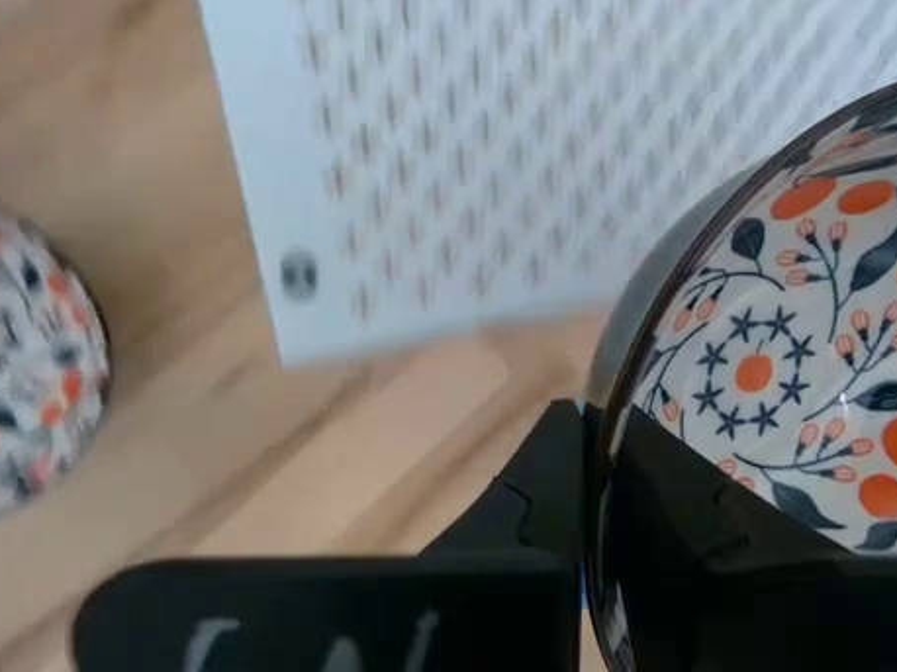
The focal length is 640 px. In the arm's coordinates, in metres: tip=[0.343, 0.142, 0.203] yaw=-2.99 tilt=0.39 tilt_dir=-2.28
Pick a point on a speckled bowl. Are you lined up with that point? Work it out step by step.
Speckled bowl: pixel (6, 326)
Going straight down, the gripper lands at: (431, 325)
Gap right in the picture ~ -0.170 m
Gap up in the picture ~ 0.006 m
Picture right, in the arm's axes = (cos(yaw), sin(yaw)) = (cos(-2.99), sin(-2.99)) = (-0.989, -0.151)
Picture up, in the arm's axes = (-sin(yaw), cos(yaw)) = (0.151, -0.989)
Move = gap right * picture right + gap up * picture up = -0.170 * (-0.989, -0.151) + 0.006 * (0.151, -0.989) = (0.169, 0.020) m
New position = tip + move = (0.343, 0.142) + (0.169, 0.020) = (0.512, 0.162) m
Distance to move = sqrt(0.169**2 + 0.020**2) = 0.170 m
Lined up (within 0.02 m)? 0.170 >= 0.02, so no
